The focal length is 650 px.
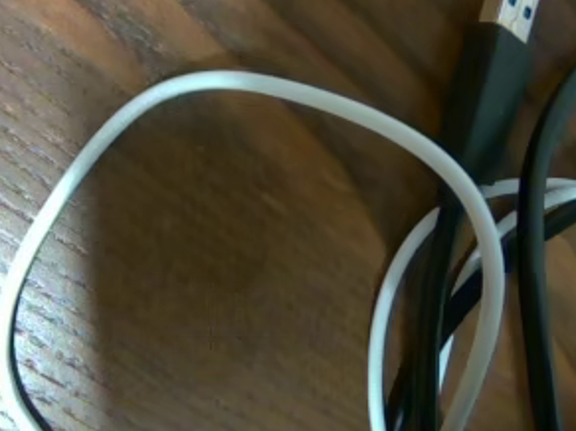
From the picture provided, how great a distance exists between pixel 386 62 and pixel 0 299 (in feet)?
0.270

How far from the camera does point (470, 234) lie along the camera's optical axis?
0.428 feet

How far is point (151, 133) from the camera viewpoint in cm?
11.5

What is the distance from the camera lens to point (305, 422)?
0.131m

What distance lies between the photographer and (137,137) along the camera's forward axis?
11.5cm

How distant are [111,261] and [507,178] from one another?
0.262 feet

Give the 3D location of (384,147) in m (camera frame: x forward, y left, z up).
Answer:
(0.126, -0.019, 0.013)

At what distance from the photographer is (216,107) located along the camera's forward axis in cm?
11.7

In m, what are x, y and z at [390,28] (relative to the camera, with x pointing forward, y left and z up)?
(0.122, -0.019, 0.035)

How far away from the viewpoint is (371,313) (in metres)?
0.130

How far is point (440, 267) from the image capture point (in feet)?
0.416

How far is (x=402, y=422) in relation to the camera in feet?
0.435

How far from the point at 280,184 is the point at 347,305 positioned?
28 mm

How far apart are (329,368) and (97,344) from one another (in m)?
0.046

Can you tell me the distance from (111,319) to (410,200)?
0.203 feet

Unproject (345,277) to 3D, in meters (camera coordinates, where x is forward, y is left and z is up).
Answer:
(0.128, -0.012, -0.013)

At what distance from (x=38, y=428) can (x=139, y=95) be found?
64 mm

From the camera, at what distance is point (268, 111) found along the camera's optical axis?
0.120 metres
